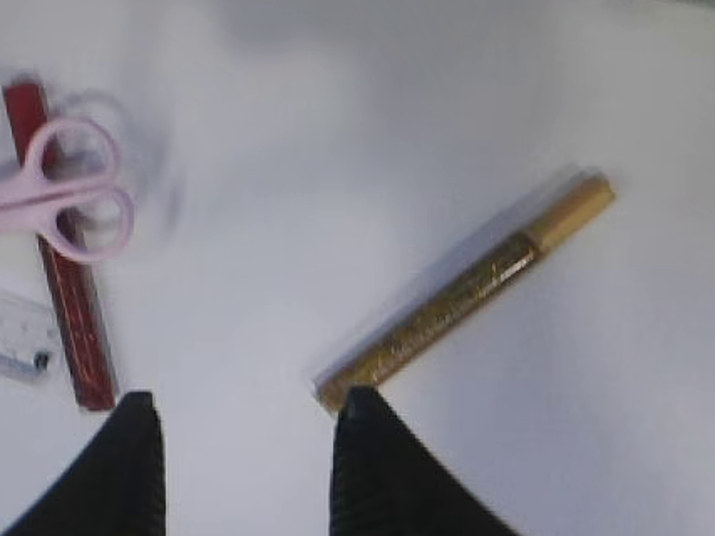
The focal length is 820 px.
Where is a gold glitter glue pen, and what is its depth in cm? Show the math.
Location: (513, 257)
Edge pixels: (323, 404), (608, 182)
Span in the image = √((608 − 323)² + (404 − 182)²) = 361 px
True span ≈ 12.9 cm
Depth = focal length × true span ÷ span in the image = 820 × 12.9 ÷ 361 = 29.3 cm
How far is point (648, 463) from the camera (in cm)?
31.2
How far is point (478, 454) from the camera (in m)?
0.316
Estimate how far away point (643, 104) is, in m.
0.294
